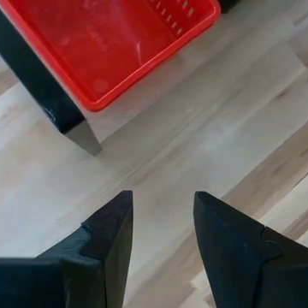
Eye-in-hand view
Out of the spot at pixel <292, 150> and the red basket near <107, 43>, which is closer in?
The red basket near <107, 43> is nearer the lens.
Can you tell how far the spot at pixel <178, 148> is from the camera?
0.294 m from the camera.
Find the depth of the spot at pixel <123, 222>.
About 0.077 m from the camera.
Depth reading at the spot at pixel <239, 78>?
Looks like 0.309 m.
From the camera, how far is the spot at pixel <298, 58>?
0.320 m, roughly.
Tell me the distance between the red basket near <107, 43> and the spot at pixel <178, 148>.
Straight line: 0.125 m.
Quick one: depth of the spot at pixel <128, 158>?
That's 0.287 m.
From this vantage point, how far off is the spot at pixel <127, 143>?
The spot at pixel <127, 143> sits about 0.288 m away.
